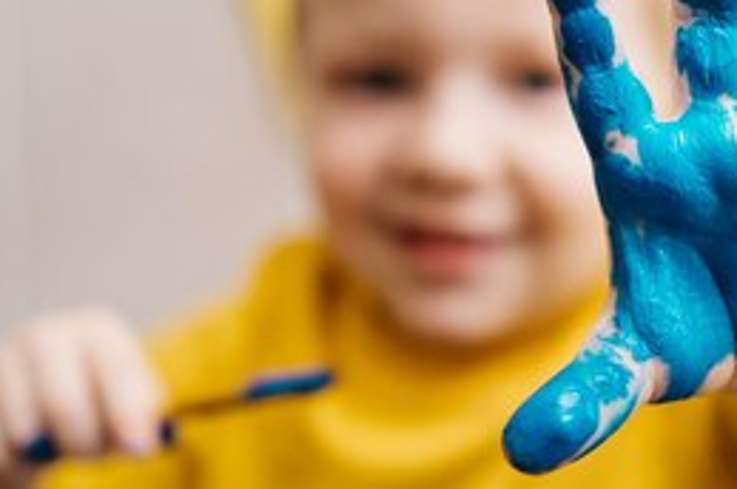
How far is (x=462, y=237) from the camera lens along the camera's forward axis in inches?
26.6

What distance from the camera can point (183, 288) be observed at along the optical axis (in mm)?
1024

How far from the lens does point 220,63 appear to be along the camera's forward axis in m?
0.98

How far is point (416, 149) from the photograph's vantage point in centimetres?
66

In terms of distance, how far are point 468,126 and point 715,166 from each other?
278mm

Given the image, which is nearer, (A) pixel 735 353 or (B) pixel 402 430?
(A) pixel 735 353

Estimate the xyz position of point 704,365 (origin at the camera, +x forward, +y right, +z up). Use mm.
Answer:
(389, 97, -35)

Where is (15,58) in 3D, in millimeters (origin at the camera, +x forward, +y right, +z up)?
(1003, -257, 137)

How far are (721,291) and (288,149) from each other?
2.06ft

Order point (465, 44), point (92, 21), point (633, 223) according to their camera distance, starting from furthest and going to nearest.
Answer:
1. point (92, 21)
2. point (465, 44)
3. point (633, 223)

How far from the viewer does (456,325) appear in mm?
695

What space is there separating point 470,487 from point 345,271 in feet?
0.52

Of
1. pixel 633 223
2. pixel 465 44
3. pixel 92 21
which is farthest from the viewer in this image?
pixel 92 21

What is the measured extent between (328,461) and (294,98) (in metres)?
0.33

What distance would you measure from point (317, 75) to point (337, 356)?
170 mm

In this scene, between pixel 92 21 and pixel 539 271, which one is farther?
pixel 92 21

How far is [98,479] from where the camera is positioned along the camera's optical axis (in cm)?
81

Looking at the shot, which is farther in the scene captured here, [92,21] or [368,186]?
[92,21]

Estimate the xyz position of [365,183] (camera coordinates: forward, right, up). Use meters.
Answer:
(0.69, 0.00, 0.03)

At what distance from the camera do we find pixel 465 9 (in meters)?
0.65

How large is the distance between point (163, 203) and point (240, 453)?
0.91 feet

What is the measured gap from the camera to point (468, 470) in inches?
28.6

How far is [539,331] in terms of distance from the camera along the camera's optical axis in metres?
0.74
